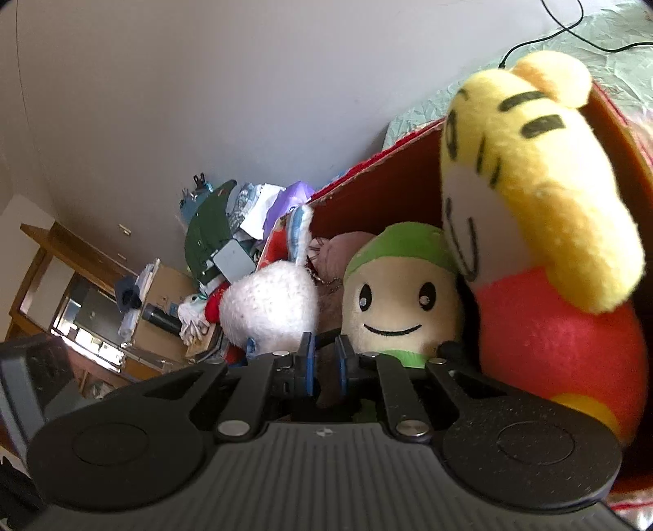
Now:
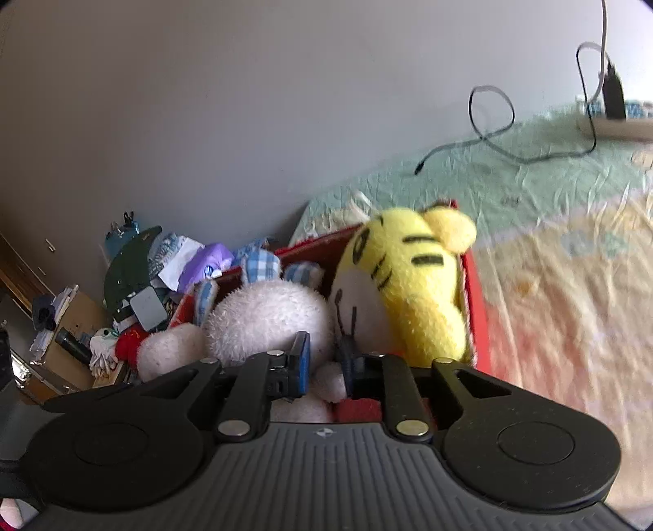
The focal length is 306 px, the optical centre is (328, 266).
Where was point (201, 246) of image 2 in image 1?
[281, 189]
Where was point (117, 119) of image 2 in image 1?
[163, 87]
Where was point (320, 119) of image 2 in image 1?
[383, 34]
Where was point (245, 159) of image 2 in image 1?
[311, 91]
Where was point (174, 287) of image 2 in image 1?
[260, 235]
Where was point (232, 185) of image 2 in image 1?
[303, 121]
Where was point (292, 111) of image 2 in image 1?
[349, 32]
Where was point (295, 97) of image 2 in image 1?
[349, 16]
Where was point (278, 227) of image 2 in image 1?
[362, 154]
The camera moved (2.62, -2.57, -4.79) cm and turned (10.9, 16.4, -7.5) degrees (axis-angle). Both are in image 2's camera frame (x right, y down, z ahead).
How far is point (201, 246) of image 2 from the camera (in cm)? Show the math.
Same point in image 1: (281, 189)
Lens distortion: too large to triangulate
Estimated depth ≈ 68.8 cm
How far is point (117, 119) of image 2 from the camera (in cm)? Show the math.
Same point in image 1: (163, 87)
Lens distortion: too large to triangulate
Estimated depth ≈ 61.2 cm
